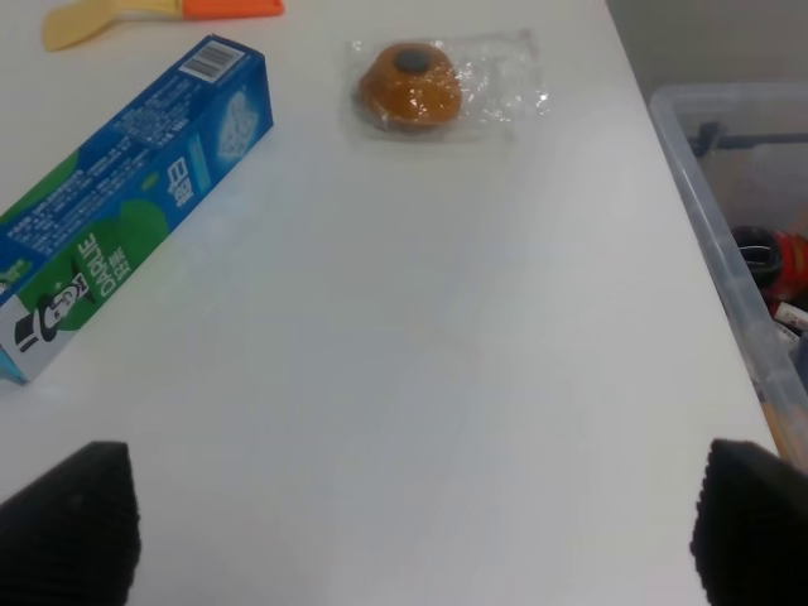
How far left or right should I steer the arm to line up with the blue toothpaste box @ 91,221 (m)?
About 0.156 m left, I think.
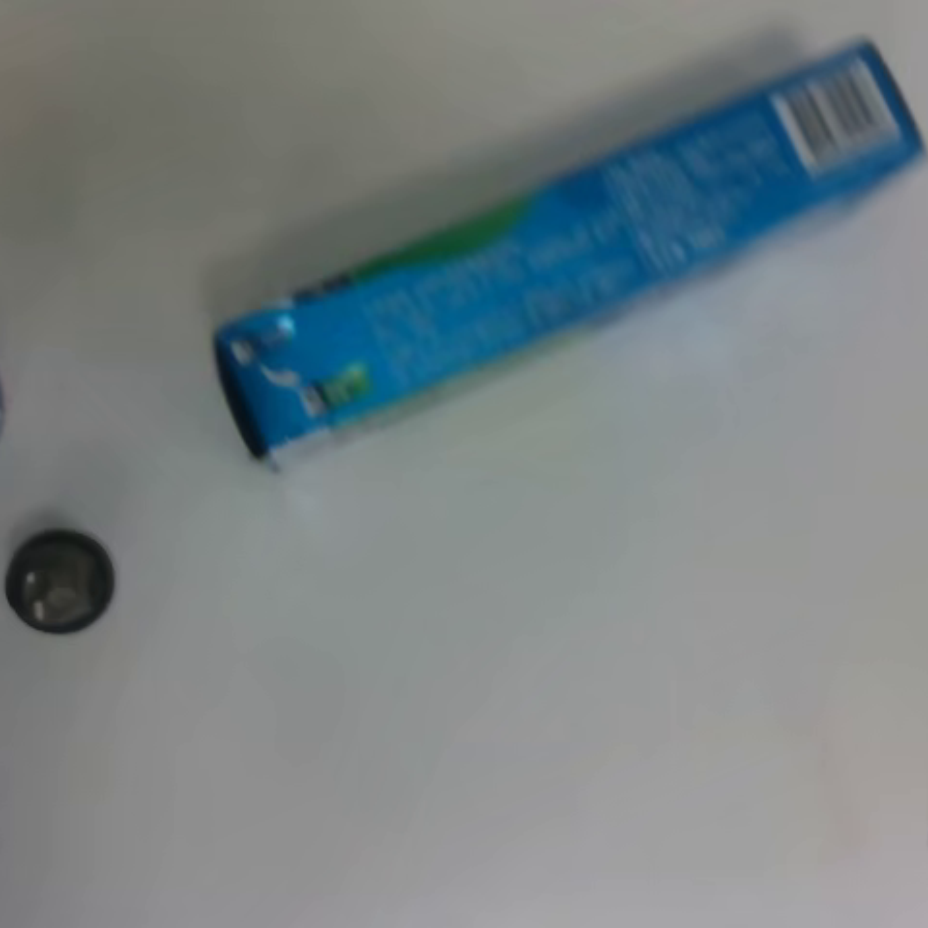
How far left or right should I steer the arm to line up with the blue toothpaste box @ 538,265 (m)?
About 0.033 m right, I think.
